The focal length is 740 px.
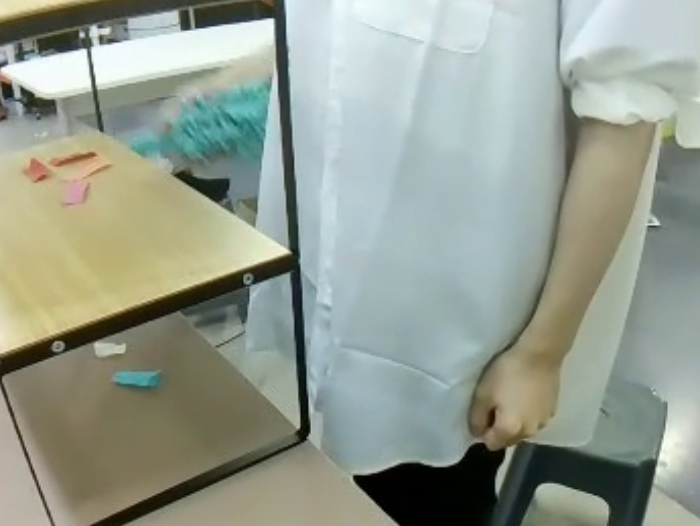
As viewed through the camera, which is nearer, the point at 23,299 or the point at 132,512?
the point at 23,299

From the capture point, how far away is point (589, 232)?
1.983 ft

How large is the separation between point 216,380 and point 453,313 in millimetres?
226

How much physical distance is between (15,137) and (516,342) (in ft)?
15.316

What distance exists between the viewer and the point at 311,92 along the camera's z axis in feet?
2.328

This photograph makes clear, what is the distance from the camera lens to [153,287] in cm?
44.9

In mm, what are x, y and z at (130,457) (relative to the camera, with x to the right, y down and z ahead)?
(-171, 150, 538)

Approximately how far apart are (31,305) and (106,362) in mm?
237

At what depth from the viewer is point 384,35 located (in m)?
0.614

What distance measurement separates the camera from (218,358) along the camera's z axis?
662mm

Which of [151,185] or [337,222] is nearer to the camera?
[151,185]

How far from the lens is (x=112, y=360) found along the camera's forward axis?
2.158 ft

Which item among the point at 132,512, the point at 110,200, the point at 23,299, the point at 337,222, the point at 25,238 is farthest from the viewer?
the point at 337,222

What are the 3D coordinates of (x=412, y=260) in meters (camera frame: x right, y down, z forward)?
(0.058, -0.002, 0.671)

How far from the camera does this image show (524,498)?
1.301 meters

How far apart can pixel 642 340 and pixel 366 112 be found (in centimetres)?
176.8

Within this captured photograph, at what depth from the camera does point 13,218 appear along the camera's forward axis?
1.837ft

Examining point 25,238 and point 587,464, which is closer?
point 25,238

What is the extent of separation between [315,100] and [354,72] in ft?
0.244

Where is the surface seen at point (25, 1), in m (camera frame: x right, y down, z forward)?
(-0.184, -0.158, 0.380)

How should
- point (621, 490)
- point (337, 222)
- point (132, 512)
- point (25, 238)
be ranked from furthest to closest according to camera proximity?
point (621, 490)
point (337, 222)
point (25, 238)
point (132, 512)

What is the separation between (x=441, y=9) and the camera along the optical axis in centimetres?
57.8

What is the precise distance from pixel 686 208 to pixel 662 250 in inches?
20.93
